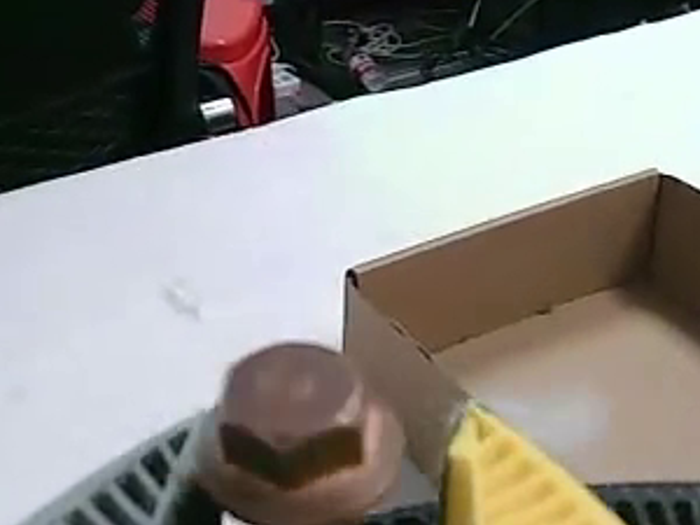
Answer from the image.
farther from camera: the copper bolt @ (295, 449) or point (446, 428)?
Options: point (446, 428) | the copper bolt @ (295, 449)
point (446, 428)
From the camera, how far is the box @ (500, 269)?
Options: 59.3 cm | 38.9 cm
38.9 cm
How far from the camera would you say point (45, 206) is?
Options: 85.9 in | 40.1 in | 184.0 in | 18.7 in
18.7 in
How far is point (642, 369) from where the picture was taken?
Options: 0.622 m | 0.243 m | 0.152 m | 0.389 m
0.389 m
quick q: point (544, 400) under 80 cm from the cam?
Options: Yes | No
Yes
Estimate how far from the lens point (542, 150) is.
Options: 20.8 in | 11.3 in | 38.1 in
20.8 in
